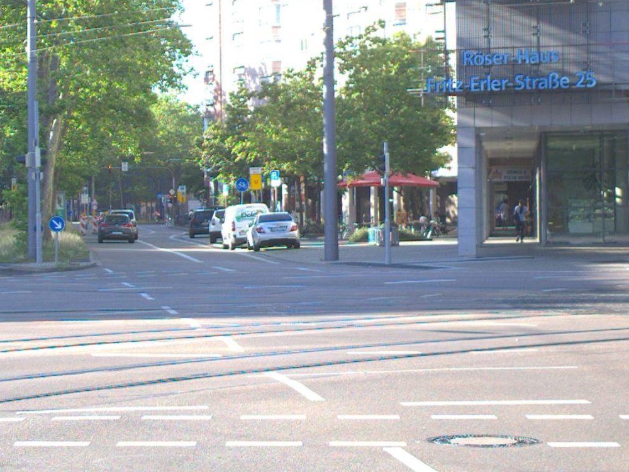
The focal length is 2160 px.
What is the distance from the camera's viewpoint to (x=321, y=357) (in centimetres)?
2281

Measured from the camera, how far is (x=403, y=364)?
70.7 ft

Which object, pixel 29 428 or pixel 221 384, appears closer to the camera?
pixel 29 428

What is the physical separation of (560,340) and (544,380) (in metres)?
5.95

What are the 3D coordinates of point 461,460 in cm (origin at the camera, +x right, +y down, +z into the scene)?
(92, 139, 1353)

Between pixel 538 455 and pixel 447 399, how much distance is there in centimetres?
385

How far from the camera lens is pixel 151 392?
61.1ft

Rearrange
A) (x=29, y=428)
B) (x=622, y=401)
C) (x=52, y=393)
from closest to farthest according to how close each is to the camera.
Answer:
(x=29, y=428) < (x=622, y=401) < (x=52, y=393)

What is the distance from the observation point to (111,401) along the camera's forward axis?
58.3ft

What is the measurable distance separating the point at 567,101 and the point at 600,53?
5.52 ft

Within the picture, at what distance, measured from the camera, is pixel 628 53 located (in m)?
63.3

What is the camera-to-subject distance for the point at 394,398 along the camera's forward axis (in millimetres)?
17869

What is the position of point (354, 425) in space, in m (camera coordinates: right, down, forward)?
(0.29, 1.36, 15.59)

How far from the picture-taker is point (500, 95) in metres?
64.7

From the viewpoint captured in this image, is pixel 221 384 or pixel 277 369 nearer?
pixel 221 384

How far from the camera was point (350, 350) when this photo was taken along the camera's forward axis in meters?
23.9

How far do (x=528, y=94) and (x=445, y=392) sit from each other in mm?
46850

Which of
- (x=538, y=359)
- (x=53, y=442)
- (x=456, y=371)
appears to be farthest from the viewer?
(x=538, y=359)

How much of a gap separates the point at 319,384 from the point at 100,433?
415 cm

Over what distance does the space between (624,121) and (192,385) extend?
45.6m

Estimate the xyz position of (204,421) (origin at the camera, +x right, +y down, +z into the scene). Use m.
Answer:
(-0.81, 1.36, 15.88)

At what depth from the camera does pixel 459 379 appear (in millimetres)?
19374

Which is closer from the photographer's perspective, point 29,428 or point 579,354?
point 29,428
